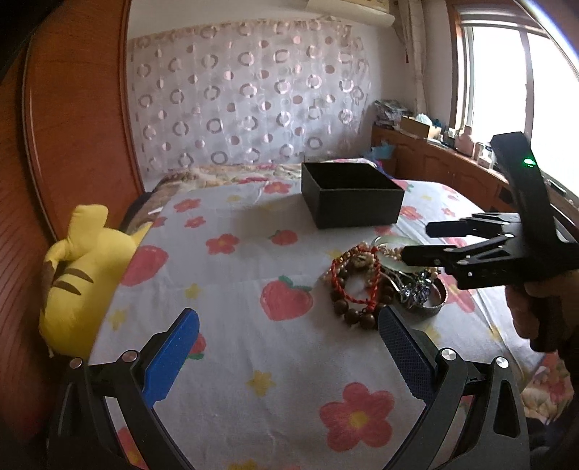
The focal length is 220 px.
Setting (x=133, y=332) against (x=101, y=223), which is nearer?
(x=133, y=332)

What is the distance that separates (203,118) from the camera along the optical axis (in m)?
1.65

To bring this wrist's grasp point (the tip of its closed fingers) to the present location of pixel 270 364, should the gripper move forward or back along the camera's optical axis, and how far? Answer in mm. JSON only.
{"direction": "forward", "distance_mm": 21}

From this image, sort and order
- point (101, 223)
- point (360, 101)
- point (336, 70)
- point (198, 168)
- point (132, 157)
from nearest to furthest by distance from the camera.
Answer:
point (101, 223) → point (132, 157) → point (198, 168) → point (336, 70) → point (360, 101)

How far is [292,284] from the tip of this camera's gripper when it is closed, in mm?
89

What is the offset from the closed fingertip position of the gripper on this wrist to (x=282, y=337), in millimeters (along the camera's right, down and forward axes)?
(-5, 40, 41)

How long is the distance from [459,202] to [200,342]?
1.837 ft

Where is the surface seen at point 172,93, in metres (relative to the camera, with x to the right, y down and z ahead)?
(-1.040, -1.353, 1.428)

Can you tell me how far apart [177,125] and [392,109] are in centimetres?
206.3

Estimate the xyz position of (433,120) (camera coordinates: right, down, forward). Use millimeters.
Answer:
(1363, -1185, 1523)

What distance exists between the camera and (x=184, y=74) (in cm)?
135.0

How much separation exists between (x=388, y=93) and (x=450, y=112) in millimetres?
727

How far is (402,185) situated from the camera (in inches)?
17.57

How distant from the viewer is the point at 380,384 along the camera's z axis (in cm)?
13.3

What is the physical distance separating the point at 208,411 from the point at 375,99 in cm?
255.0

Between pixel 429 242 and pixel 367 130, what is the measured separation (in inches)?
86.50

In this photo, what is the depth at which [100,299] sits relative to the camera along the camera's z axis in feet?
1.13

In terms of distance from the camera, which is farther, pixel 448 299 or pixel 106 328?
pixel 448 299

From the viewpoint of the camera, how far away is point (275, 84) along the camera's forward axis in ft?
5.29

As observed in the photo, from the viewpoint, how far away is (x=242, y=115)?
5.671ft

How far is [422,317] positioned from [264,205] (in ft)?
0.92

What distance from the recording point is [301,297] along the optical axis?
205 millimetres

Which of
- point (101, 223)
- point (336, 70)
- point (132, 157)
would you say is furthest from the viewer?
point (336, 70)

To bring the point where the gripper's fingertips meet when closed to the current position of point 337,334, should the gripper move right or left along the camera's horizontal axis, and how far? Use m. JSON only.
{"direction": "right", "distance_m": 0.040}

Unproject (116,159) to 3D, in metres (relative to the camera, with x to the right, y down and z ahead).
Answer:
(-0.831, -0.417, 0.772)

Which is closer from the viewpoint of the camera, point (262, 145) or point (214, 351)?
point (214, 351)

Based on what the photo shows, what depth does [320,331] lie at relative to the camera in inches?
6.90
